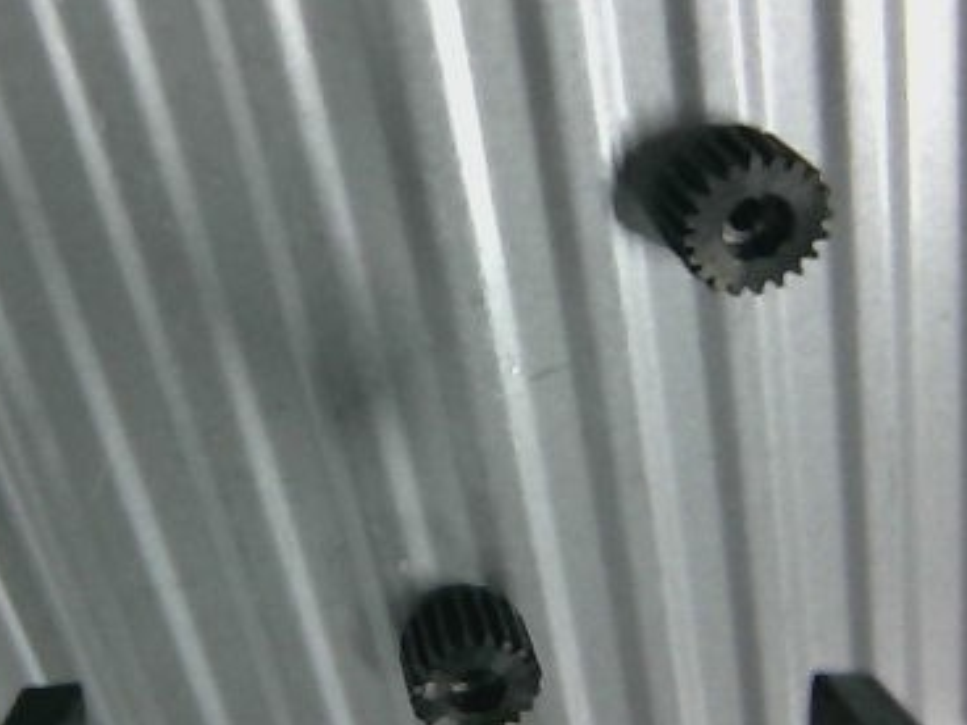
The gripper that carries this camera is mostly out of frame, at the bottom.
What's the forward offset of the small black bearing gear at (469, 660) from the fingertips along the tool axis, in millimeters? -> Estimated 30 mm.
